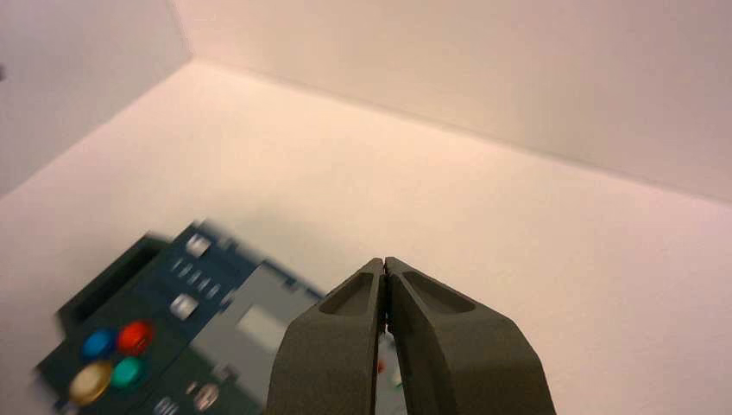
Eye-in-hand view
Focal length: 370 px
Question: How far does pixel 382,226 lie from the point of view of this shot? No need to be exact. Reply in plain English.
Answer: Its depth is about 52 cm.

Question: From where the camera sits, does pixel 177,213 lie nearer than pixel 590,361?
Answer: No

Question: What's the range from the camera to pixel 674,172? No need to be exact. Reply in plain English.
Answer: It's about 50 cm away.

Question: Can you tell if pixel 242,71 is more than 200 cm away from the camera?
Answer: No

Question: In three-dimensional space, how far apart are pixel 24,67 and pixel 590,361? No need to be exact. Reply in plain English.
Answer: Looks like 89 cm.

